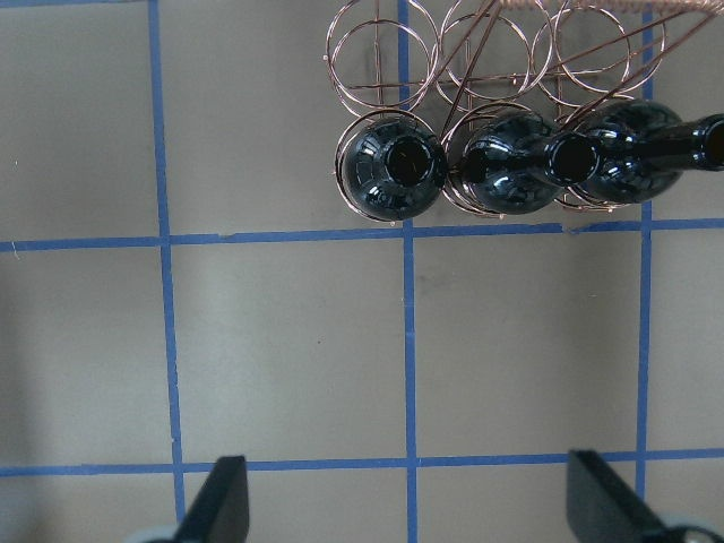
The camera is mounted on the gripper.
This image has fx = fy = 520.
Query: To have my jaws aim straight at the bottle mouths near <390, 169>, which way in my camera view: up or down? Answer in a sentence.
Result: For the fingers to point right at the bottle mouths near <390, 169>, the wrist-cam view says move up.
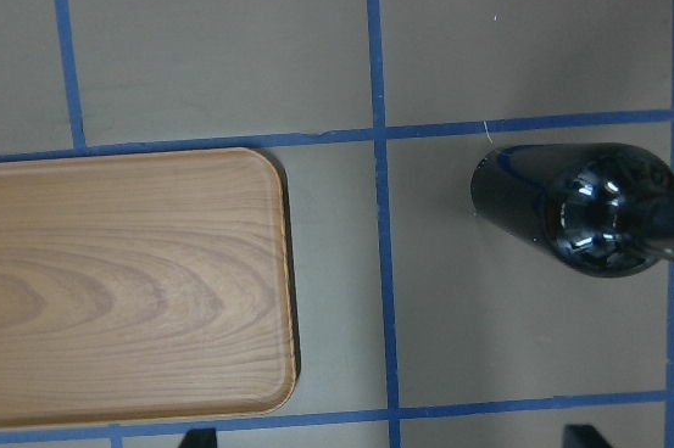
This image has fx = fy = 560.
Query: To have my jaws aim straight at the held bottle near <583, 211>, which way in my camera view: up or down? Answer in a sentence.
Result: For the fingers to point right at the held bottle near <583, 211>, the wrist-cam view says move up.
